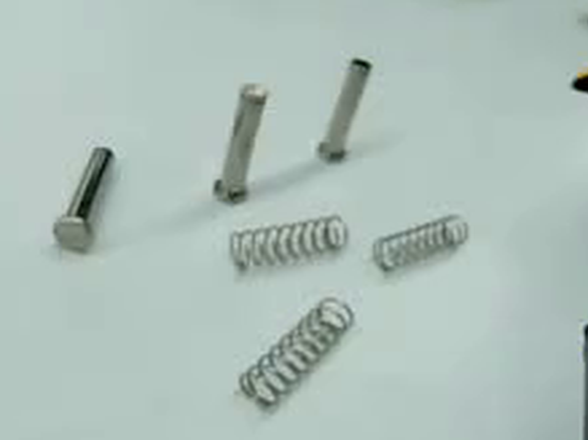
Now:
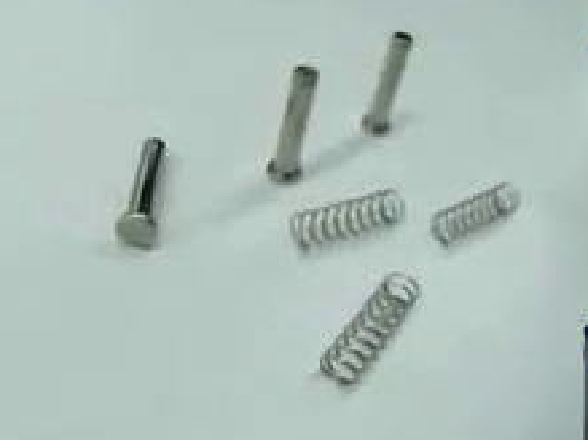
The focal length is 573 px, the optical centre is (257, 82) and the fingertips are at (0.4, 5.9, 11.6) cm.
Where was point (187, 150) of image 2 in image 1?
[132, 162]
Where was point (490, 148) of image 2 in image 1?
[447, 180]
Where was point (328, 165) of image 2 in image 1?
[277, 187]
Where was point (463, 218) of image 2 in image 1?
[407, 247]
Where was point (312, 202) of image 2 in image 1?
[254, 223]
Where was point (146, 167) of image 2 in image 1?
[90, 175]
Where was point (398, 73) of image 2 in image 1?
[355, 101]
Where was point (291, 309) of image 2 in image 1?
[221, 327]
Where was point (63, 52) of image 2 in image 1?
[30, 59]
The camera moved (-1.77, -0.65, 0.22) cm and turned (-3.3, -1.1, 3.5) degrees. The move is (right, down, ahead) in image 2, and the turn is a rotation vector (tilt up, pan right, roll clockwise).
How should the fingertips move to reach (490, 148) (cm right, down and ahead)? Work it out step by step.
Same point in image 1: (447, 180)
Lens distortion: too large to triangulate
Depth by eye ≈ 32.0 cm
Right of the camera ≈ 13.9 cm
Down from the camera ≈ 4.0 cm
Offset = (right, down, depth) - fingertips = (13.9, 4.0, 32.0) - (0.4, 5.9, 11.6) = (13.5, -1.9, 20.4) cm
Between the fingers? no
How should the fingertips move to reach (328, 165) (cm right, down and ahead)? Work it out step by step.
Same point in image 1: (277, 187)
Lens distortion: small
With the camera's turn undone = (277, 187) rotated by (3.3, 1.1, -3.5) degrees = (293, 152)
Parallax in x = 293 - 328 = -35 px
Pixels from centre = 293 - 257 = 36 px
Depth = (focal length * move right - pixels from centre * move ahead) / parallax = (573 * (-1.77) - 36 * 0.22) / (-35) = (-1014.21 - 7.92) / (-35) = -1022.13 / (-35) = 29.2 cm
Right of the camera = (x - centre x) * depth / focal length = (328 - 257) * 29.2 / 573 = 3.6 cm
Down from the camera = (y - centre y) * depth / focal length = (165 - 82) * 29.2 / 573 = 4.2 cm
Offset = (right, down, depth) - fingertips = (3.6, 4.2, 29.2) - (0.4, 5.9, 11.6) = (3.2, -1.7, 17.6) cm
Between the fingers? no
